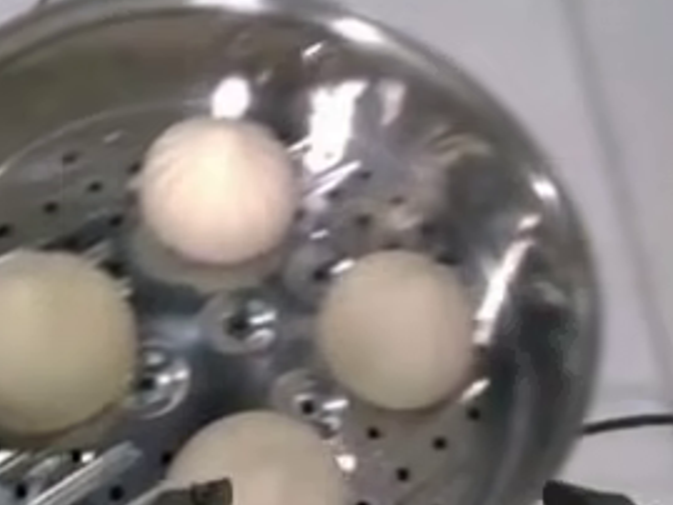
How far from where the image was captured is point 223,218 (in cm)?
39.1

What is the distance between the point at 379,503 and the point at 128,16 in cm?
25.4

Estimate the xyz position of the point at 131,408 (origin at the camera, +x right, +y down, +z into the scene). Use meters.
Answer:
(-0.090, 0.069, 0.356)

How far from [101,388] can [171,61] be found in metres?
0.186

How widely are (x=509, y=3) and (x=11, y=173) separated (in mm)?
563

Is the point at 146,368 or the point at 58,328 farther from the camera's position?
the point at 146,368

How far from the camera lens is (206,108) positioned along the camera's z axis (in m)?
0.460

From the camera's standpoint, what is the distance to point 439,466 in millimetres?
366

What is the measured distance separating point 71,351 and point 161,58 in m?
0.177

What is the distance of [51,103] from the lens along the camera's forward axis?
0.415 m

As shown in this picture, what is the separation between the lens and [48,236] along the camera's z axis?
0.398 meters

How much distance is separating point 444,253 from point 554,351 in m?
0.106

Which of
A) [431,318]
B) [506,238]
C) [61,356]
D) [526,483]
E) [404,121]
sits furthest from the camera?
[404,121]

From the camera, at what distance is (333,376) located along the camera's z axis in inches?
14.98

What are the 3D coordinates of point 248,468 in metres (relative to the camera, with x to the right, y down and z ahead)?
(-0.032, 0.080, 0.299)

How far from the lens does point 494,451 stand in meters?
0.374

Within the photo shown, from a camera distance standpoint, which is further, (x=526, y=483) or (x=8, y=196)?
(x=8, y=196)

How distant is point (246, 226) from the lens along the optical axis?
0.396 metres

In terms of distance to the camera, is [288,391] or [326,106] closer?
[288,391]

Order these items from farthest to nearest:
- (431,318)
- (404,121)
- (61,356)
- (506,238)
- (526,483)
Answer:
1. (404,121)
2. (506,238)
3. (431,318)
4. (61,356)
5. (526,483)

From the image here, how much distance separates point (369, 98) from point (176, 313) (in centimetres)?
15.8

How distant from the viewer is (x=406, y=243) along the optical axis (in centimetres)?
43.2

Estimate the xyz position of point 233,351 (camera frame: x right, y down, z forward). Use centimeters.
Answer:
(-4.8, 4.6, 38.2)
